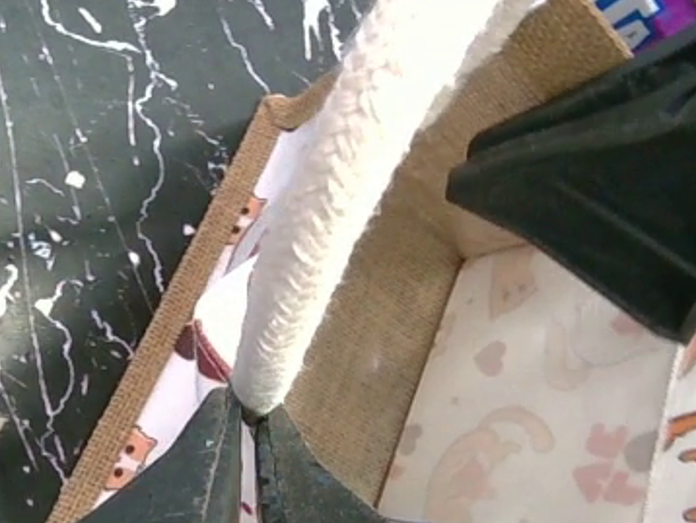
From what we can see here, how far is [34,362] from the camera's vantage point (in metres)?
0.253

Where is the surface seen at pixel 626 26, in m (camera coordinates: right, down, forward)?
(0.120, -0.101, 0.355)

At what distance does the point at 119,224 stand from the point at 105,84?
5.5 cm

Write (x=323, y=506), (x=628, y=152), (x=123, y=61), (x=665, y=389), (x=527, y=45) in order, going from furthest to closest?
(x=123, y=61) → (x=665, y=389) → (x=527, y=45) → (x=628, y=152) → (x=323, y=506)

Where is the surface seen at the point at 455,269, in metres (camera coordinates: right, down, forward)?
(0.049, 0.004, 0.362)

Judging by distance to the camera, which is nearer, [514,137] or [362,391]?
[514,137]

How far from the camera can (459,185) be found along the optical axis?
22.9 centimetres

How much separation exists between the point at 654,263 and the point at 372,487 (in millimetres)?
172

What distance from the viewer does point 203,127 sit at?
313 mm

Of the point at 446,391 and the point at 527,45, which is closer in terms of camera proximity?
the point at 527,45

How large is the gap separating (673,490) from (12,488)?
210 millimetres

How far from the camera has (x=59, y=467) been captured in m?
0.251

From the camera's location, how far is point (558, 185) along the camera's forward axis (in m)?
0.210

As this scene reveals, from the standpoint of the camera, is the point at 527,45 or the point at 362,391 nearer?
the point at 527,45

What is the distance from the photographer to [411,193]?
33.6 cm

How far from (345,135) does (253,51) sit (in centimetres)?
27.0

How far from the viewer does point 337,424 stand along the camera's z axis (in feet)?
1.070

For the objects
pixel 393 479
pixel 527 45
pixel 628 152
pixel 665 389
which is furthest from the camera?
pixel 393 479

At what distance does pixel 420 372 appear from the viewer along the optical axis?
35.2 centimetres

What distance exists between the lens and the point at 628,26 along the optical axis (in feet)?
1.161

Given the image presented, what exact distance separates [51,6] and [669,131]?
219mm

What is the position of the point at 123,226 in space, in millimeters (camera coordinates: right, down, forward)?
(-85, -13, 283)

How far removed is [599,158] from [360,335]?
0.162m
